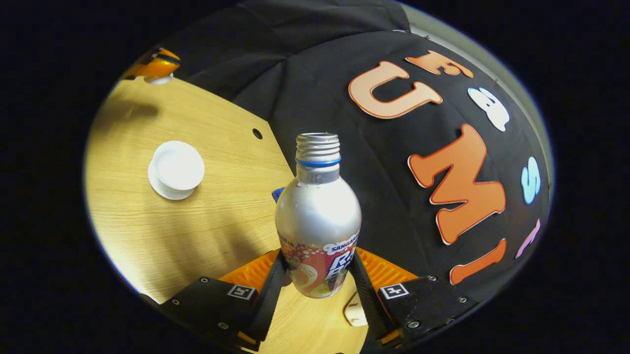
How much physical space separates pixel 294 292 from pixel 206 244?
235 millimetres

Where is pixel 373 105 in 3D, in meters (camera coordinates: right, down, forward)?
(0.214, -0.321, 0.506)

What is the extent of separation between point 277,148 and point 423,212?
0.657 metres

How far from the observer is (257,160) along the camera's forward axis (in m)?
0.511

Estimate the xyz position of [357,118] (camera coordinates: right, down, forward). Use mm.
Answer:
(155, -266, 540)

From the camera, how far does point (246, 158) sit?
464 mm

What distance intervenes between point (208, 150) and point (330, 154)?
1.263ft

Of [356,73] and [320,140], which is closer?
[320,140]

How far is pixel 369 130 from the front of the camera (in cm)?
51.4

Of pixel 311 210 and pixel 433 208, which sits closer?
pixel 311 210

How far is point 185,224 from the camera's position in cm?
18.5

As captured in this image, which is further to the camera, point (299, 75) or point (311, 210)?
point (299, 75)

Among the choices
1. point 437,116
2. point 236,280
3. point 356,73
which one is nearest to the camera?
point 236,280

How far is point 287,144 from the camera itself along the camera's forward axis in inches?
27.69

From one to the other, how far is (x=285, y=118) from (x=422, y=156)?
0.622 metres

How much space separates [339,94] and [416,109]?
0.327 meters

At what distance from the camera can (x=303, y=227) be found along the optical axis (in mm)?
88

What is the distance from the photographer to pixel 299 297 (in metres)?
0.279

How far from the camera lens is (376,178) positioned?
0.496m

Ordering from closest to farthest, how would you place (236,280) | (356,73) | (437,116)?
(236,280) < (437,116) < (356,73)

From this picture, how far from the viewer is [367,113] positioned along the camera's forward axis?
20.43 inches

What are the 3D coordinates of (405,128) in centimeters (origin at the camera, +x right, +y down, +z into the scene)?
(30.0, -20.2, 44.3)

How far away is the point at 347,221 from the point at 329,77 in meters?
0.770
